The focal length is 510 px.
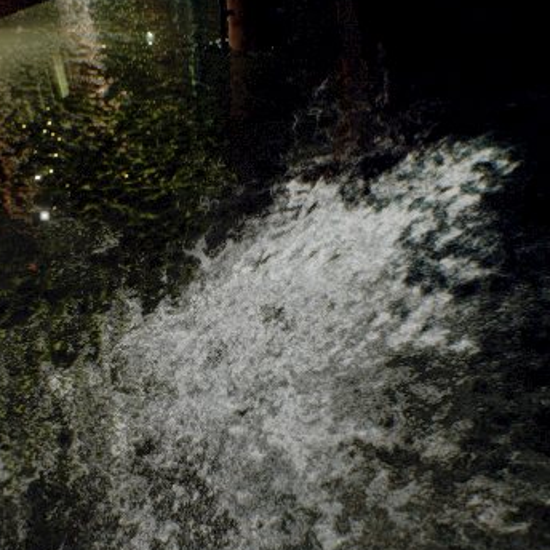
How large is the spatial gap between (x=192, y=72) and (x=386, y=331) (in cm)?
2199

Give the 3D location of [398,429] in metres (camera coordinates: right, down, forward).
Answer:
(0.43, 0.55, 1.80)

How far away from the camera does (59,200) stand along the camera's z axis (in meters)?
14.3

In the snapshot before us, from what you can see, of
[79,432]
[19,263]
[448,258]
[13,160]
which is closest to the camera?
[448,258]

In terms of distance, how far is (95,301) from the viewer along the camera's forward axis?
10203mm

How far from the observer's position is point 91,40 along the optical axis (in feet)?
79.5

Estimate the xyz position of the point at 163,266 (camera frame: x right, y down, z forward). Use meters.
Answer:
(-2.58, -0.16, 11.61)

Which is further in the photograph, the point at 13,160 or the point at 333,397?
the point at 13,160

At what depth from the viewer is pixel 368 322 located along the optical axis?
2319 millimetres

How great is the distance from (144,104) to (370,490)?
2174 cm

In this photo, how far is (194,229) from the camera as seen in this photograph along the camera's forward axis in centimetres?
1293

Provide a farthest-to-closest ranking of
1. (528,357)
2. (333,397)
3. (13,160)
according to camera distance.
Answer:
(13,160) > (333,397) > (528,357)

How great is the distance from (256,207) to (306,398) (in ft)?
17.3

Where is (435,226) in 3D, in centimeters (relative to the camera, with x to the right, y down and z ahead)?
(53, -15, 187)

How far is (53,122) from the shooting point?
59.1ft

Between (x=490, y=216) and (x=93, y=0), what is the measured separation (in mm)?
26019

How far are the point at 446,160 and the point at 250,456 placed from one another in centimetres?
538

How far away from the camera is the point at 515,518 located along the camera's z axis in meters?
1.41

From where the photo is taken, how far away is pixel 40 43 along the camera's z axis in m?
17.9

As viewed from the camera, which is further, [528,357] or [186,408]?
[186,408]

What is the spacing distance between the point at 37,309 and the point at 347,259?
322 inches

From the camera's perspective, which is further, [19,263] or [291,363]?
[19,263]

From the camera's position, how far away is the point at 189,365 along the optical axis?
8.47m
